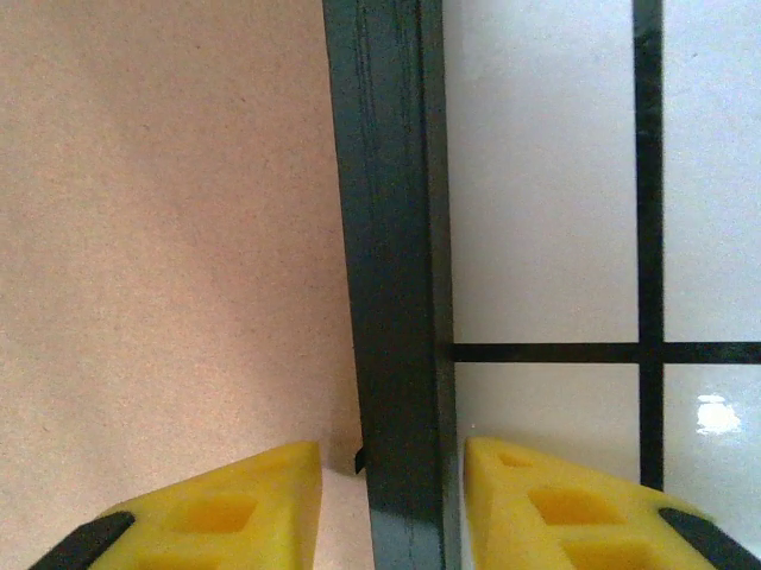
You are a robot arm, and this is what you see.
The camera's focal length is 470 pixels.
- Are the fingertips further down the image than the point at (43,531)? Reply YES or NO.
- NO.
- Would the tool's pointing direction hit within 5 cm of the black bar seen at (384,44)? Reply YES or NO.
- NO.
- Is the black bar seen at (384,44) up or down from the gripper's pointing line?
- Up.
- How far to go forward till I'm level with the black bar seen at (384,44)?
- 9 mm.
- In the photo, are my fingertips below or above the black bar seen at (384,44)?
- Below.
